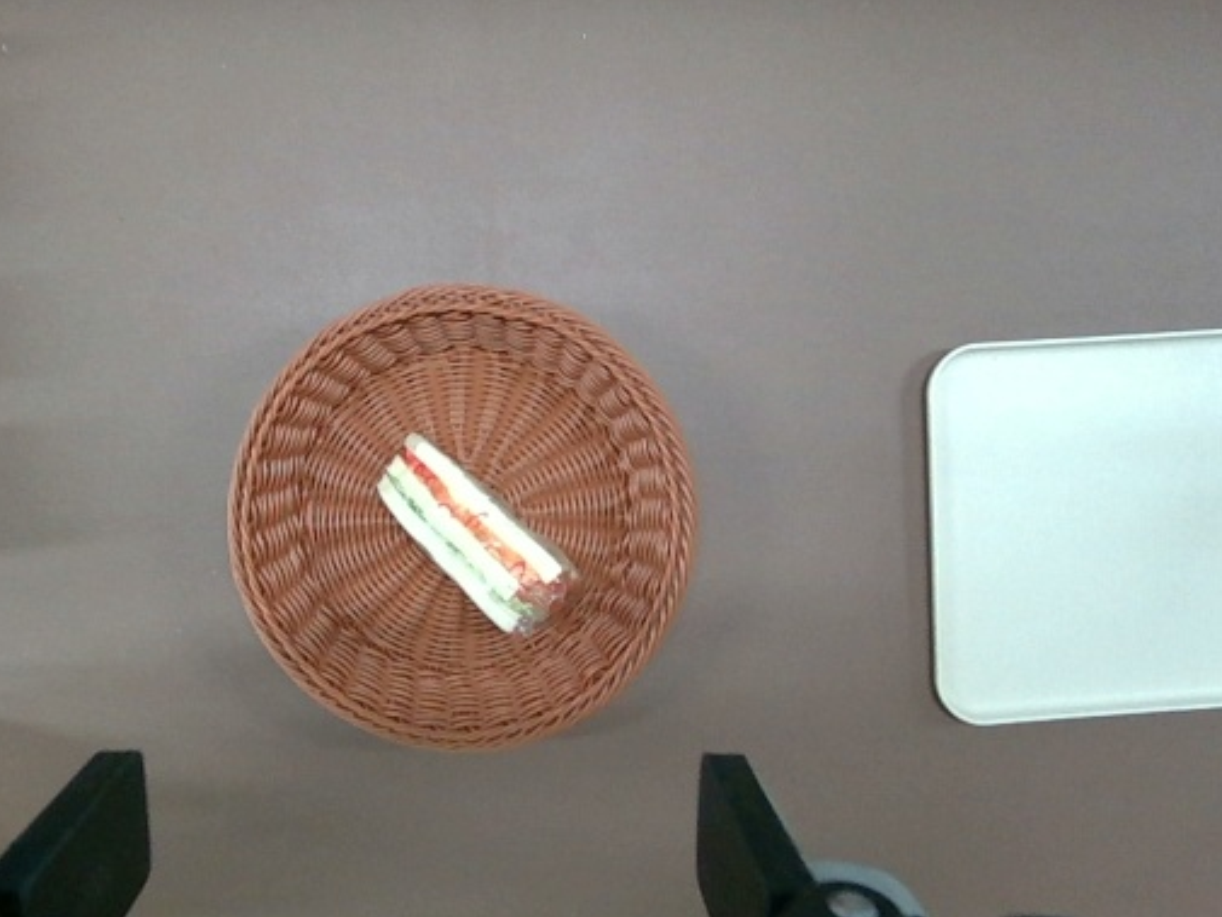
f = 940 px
Does the basket near <502, 376> fit in 50 centimetres of space side to side? Answer: Yep
